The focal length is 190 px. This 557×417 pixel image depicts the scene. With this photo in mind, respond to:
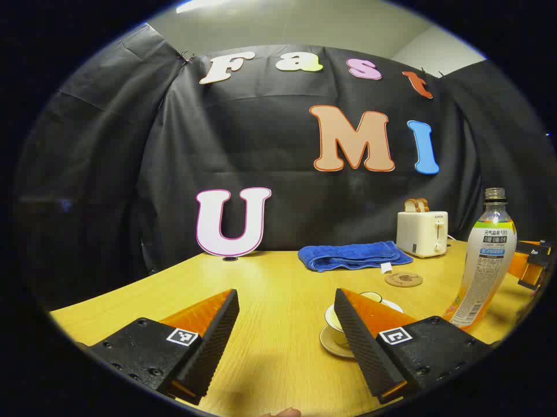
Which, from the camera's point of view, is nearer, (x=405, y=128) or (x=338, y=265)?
(x=338, y=265)

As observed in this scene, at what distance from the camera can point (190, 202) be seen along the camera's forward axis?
69.0 centimetres

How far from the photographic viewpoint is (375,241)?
648 millimetres

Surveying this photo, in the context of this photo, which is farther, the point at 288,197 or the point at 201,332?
the point at 288,197

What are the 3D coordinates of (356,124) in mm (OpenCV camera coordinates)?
(317, -395, 646)

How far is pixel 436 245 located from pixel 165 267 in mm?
1010

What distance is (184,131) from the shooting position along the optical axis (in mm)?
684

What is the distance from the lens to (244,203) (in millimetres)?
698

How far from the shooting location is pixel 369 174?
0.647 m

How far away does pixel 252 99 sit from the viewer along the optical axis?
0.695 meters

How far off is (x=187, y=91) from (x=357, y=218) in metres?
1.061

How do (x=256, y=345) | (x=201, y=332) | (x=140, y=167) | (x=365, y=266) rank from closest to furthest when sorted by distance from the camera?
(x=201, y=332) → (x=256, y=345) → (x=365, y=266) → (x=140, y=167)

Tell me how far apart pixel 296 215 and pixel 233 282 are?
0.381 m

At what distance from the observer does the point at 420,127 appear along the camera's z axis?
0.603m

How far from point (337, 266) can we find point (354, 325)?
401mm

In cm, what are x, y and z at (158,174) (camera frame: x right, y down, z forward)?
(-48.5, -16.1, 62.9)

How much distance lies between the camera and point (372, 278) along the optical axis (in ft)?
1.201
